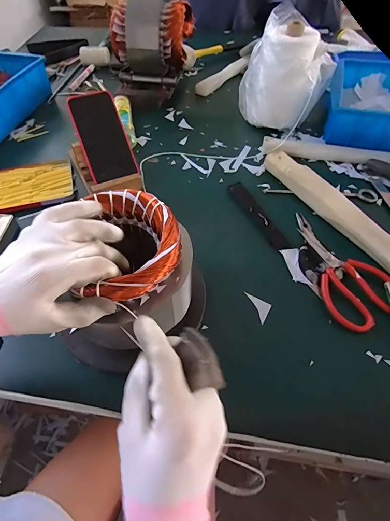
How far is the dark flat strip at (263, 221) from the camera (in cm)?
47.5
